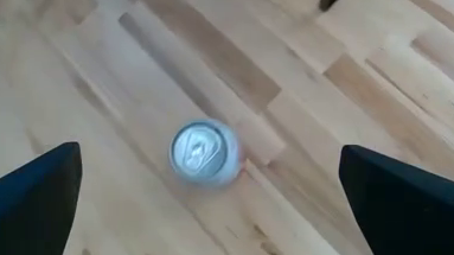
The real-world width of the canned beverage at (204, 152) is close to 6.4 cm.
